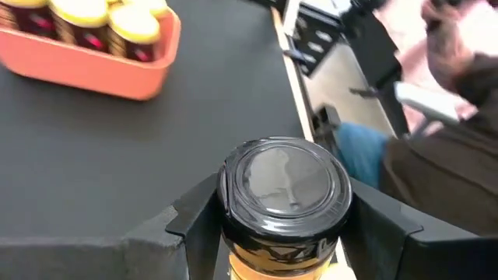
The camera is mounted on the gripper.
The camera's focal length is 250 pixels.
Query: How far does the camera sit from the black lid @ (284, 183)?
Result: 8.4 centimeters
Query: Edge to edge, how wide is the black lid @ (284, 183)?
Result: 4.1 centimeters
